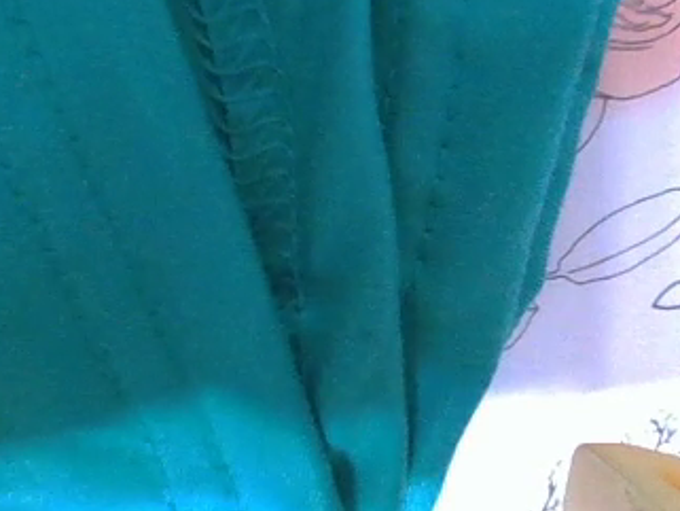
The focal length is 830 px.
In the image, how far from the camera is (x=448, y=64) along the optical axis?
90 mm

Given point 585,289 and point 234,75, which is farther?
point 585,289

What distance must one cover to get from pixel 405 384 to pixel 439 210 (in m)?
0.020

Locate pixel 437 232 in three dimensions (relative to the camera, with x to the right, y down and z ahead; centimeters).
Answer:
(1.1, -0.3, 9.4)

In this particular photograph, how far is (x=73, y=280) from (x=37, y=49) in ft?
0.079

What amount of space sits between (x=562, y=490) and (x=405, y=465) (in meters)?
0.030

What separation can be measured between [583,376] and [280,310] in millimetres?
44

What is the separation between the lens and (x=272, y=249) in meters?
0.090

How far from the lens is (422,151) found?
0.301 feet

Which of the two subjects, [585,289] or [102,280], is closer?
[102,280]

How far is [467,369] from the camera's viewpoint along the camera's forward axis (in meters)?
0.099

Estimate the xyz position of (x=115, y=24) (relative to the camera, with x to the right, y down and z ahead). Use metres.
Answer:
(-0.022, -0.023, 0.079)

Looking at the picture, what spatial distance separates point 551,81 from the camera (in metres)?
0.091

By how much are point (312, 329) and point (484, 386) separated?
2.3cm

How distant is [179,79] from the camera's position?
3.20 inches

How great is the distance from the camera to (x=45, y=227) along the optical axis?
82 mm

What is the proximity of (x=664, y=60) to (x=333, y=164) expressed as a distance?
0.042 m

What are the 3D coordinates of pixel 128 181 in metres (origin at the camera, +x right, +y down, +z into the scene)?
(-0.022, -0.008, 0.083)

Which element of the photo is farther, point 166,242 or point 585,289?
point 585,289

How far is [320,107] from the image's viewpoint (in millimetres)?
87

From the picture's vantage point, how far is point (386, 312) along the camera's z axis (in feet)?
0.305
